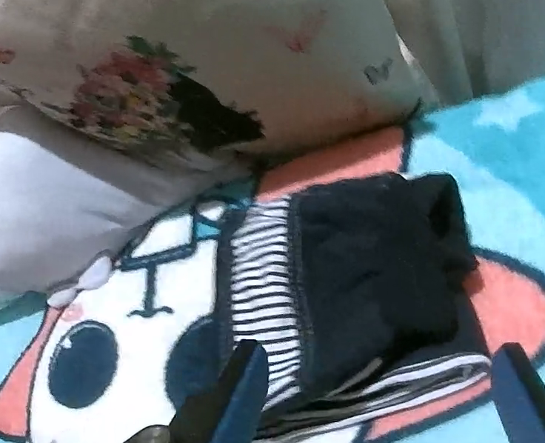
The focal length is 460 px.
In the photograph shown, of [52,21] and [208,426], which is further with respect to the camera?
[52,21]

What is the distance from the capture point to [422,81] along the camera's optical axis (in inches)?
14.30

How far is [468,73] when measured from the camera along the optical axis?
35.9 centimetres

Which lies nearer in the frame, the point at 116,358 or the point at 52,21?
the point at 52,21

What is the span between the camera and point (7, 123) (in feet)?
1.299

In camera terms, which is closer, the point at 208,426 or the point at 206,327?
the point at 208,426

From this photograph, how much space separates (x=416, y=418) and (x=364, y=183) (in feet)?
0.458

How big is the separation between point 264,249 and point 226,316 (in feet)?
0.147

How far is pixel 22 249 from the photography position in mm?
405

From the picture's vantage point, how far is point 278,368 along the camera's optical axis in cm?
21.8

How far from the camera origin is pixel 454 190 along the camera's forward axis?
9.46 inches

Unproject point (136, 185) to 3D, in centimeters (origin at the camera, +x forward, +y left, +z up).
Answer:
(42.0, 13.0, 3.3)

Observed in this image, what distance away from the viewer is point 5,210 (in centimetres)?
39.0

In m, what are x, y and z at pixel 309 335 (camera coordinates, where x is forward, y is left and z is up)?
(0.231, -0.018, -0.059)

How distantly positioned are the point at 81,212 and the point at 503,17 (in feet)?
1.359

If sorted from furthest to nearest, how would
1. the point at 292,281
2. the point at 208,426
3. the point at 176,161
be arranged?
the point at 176,161, the point at 292,281, the point at 208,426

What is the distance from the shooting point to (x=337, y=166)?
0.374 meters

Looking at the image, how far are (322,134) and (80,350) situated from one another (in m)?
0.294

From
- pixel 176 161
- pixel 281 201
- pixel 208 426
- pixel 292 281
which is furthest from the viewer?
pixel 176 161

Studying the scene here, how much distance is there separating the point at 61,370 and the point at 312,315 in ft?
0.922

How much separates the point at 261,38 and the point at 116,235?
9.75 inches

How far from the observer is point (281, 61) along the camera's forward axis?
0.303 meters

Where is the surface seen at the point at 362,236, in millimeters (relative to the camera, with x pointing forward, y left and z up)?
(253, -50, -9)
